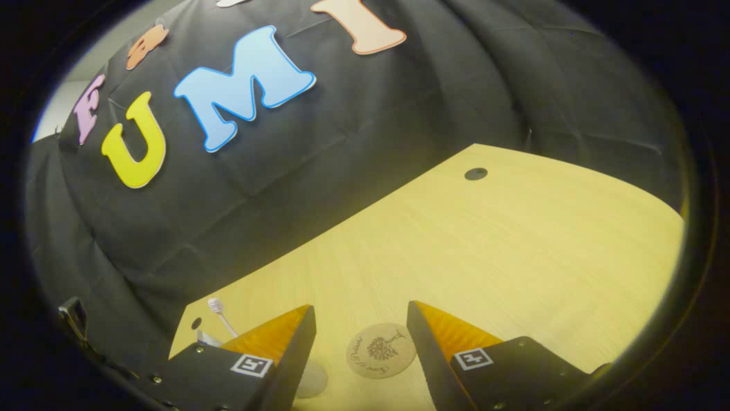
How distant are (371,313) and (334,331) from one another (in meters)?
0.065

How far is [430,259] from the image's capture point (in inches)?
13.14

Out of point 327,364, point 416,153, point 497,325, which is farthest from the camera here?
point 416,153

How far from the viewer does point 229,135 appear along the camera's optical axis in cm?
47.4

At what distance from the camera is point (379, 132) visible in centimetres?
55.4

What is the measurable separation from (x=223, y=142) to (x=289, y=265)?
0.402m

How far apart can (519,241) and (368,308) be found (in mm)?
257

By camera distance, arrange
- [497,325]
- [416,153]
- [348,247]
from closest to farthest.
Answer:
1. [497,325]
2. [348,247]
3. [416,153]

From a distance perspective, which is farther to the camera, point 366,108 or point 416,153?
point 416,153

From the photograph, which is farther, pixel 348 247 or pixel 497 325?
pixel 348 247

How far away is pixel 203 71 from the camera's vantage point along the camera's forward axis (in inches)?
14.84

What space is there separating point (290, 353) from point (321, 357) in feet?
0.761

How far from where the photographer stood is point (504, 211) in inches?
13.30

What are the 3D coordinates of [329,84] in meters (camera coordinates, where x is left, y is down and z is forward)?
(0.087, -0.349, 0.482)

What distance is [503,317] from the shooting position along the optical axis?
19.1 centimetres

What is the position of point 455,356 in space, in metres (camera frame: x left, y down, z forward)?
(-0.039, 0.071, 0.066)

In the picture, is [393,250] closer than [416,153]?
Yes

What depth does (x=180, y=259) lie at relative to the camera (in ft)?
1.794

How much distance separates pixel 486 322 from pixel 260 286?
48.0cm

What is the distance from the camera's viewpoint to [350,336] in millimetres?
263

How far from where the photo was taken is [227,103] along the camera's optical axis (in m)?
0.439

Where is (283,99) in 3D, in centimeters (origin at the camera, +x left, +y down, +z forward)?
(20.3, -30.4, 47.3)

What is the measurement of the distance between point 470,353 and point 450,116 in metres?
0.658
